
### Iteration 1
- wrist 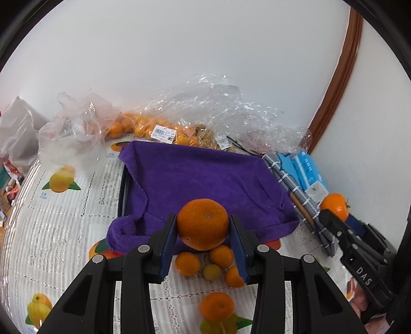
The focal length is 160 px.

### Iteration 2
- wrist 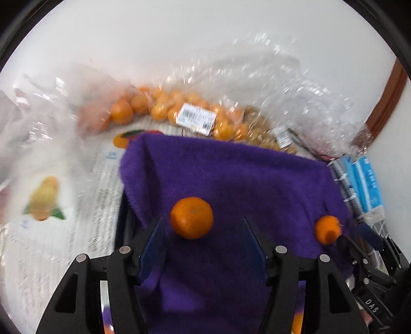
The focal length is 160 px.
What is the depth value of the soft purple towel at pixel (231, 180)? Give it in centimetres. 20.1 centimetres.
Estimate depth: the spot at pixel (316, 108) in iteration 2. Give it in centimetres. 27.7 centimetres.
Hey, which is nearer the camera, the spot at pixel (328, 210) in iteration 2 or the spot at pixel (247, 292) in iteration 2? The spot at pixel (247, 292) in iteration 2.
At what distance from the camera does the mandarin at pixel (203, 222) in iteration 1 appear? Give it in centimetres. 10.2 centimetres.
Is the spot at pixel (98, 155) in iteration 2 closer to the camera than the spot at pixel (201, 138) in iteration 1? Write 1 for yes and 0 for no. 1
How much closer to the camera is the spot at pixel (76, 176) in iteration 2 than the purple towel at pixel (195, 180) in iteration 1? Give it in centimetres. 15.5 centimetres.
